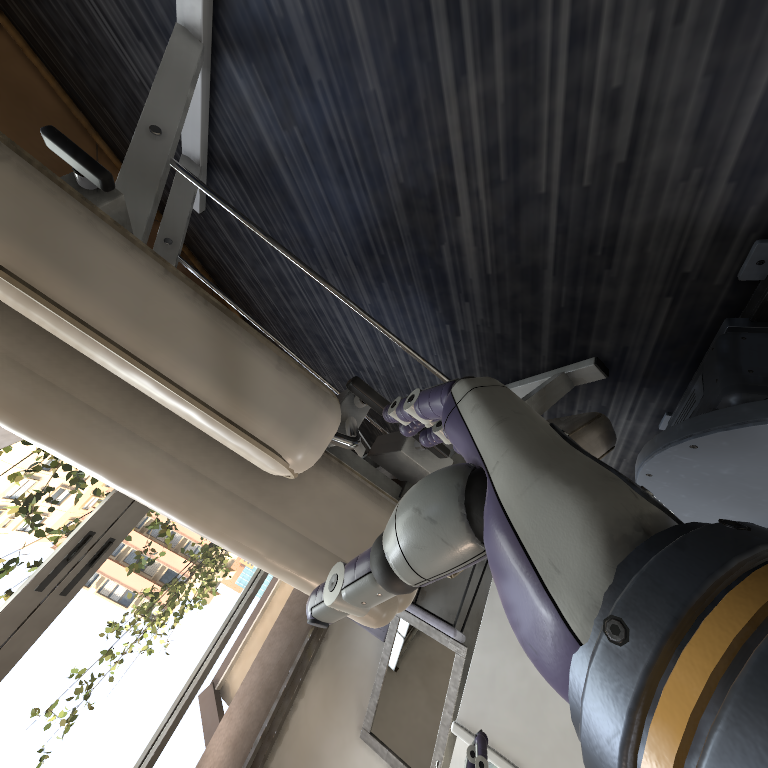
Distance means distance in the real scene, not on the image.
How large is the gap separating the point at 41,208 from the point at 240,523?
9.62 inches

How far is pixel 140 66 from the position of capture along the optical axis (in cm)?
66.7

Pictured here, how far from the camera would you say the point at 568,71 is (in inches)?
15.87

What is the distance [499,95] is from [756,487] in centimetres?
67.2

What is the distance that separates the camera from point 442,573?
9.9cm

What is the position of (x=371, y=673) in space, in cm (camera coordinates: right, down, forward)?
(-8.3, 193.2, 207.8)

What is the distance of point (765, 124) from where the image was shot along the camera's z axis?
1.200 ft

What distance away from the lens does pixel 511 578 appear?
71 millimetres

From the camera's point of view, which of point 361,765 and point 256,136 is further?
point 361,765

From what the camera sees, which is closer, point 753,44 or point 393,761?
point 753,44

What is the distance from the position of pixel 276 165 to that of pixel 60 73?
639 millimetres

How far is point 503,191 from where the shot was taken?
538 millimetres

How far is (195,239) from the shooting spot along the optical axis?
3.454 feet

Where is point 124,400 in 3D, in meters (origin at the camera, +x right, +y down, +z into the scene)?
(-0.201, 0.013, 0.241)

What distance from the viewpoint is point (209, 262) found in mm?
1121

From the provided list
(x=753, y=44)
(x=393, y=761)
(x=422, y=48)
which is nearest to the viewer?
(x=753, y=44)

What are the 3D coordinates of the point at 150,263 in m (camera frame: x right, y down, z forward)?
(-0.153, -0.079, 0.205)

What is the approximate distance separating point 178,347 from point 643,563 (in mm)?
233

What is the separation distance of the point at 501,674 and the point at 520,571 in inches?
71.33

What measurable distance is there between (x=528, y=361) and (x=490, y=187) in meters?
0.43

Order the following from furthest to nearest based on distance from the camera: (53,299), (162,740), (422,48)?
(162,740) > (422,48) > (53,299)

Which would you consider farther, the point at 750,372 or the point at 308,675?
the point at 308,675

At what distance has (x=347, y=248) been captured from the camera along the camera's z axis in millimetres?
787
